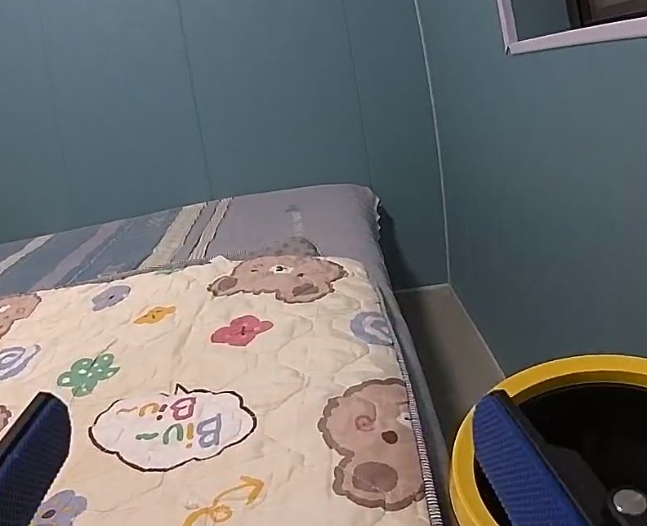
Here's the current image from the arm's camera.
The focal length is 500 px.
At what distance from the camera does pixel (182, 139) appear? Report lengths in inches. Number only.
71.1
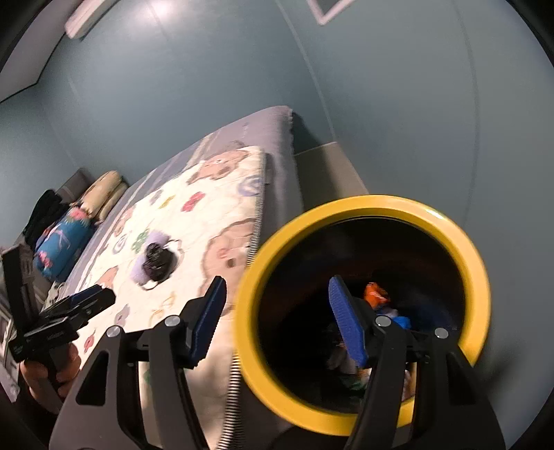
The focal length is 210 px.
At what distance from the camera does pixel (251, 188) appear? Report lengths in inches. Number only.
19.2
